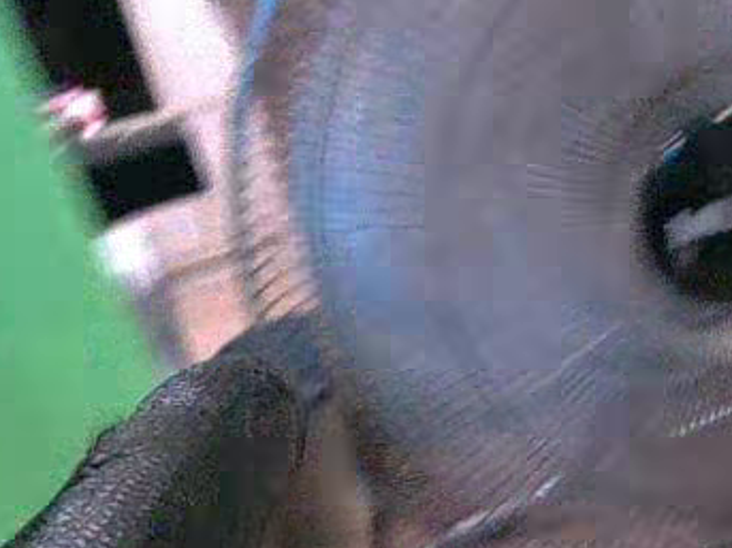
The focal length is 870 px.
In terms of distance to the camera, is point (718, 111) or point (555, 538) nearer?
point (718, 111)

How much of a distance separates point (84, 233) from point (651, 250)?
0.720ft

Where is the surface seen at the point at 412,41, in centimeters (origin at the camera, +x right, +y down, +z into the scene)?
(1.9, -9.2, 35.3)

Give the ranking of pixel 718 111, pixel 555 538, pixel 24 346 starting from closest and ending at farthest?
pixel 24 346
pixel 718 111
pixel 555 538

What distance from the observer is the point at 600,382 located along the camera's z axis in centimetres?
39.4

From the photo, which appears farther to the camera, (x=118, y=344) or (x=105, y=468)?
(x=118, y=344)

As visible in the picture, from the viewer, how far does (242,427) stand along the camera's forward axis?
0.285 feet

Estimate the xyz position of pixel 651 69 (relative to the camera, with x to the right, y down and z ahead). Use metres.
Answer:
(0.115, -0.083, 0.343)

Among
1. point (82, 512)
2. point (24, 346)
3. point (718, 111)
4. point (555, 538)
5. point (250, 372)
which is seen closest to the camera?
point (82, 512)

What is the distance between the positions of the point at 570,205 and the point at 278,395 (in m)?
0.279

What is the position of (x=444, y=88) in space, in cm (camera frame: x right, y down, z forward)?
(3.3, -7.5, 35.6)

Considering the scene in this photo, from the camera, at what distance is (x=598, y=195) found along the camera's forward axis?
0.354 metres

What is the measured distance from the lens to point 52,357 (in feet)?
0.896

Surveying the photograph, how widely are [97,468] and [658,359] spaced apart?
0.347 metres

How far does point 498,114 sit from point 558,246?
60mm

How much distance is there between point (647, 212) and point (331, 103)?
0.451ft

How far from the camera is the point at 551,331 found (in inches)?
14.78

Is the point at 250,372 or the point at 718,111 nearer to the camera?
the point at 250,372

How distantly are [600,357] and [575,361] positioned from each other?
12 mm

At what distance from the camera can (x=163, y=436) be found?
0.079 metres

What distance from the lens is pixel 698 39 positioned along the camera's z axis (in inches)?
13.45

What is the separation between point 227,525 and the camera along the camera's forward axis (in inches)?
3.18

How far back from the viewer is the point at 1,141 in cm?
25.0
